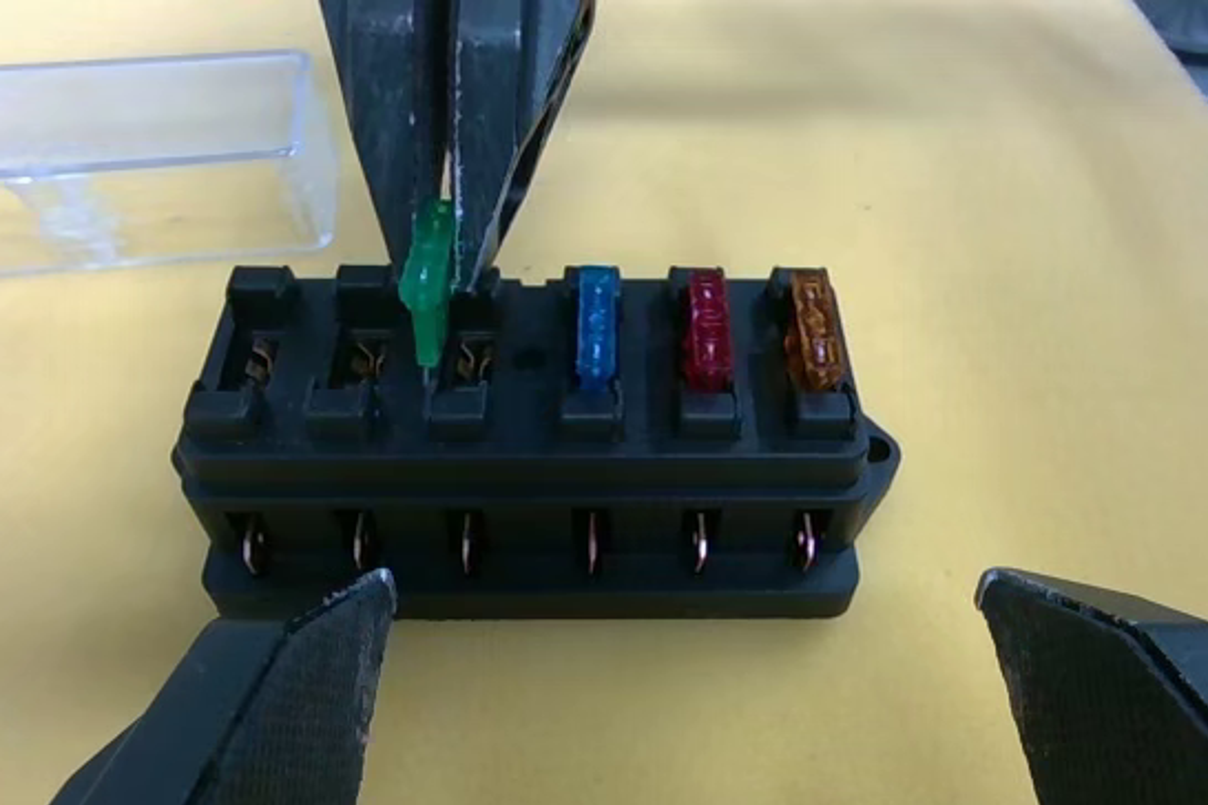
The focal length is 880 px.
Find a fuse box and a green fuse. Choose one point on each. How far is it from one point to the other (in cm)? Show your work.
Fuse box: pixel (618, 447), depth ~ 11.3 cm
Green fuse: pixel (425, 270), depth ~ 10.6 cm
Gap across the image ~ 3.1 cm
Depth gap = 11.3 - 10.6 = 0.7 cm
Straight-line distance = sqrt(gap across the image**2 + depth gap**2) = sqrt(3.1**2 + 0.7**2) = 3.2 cm
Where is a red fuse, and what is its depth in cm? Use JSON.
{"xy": [706, 366], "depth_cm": 11.4}
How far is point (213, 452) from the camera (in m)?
0.112
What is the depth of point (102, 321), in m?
0.164
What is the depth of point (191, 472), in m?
0.114
